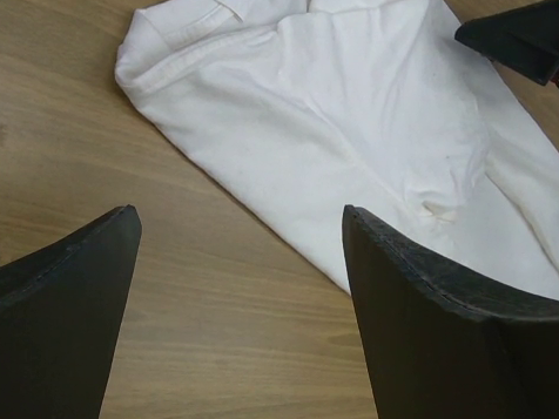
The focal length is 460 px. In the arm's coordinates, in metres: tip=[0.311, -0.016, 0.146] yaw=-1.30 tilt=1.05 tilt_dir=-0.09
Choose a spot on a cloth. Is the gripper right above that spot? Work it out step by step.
Cloth: pixel (308, 75)
Going straight down, the gripper lands at: (126, 205)
Gap right in the picture ~ 0.121 m
Gap up in the picture ~ 0.087 m
Picture right, in the arm's axes = (cos(yaw), sin(yaw)) = (cos(-1.30), sin(-1.30)) = (0.267, -0.964)
Picture up, in the arm's axes = (-sin(yaw), cos(yaw)) = (0.964, 0.267)
Move = gap right * picture right + gap up * picture up = 0.121 * (0.267, -0.964) + 0.087 * (0.964, 0.267) = (0.116, -0.093) m
Target = tip + move = (0.311, -0.016) + (0.116, -0.093) = (0.427, -0.109) m
Length of the move = sqrt(0.116**2 + (-0.093)**2) = 0.149 m
Lined up (within 0.02 m)? 0.149 >= 0.02, so no
